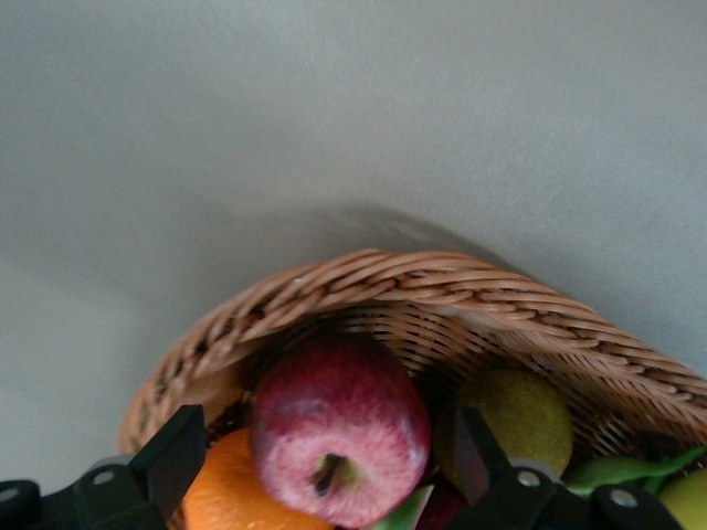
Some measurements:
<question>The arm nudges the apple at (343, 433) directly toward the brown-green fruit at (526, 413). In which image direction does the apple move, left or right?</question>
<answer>right</answer>
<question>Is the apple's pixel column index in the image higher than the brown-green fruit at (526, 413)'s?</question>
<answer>no</answer>
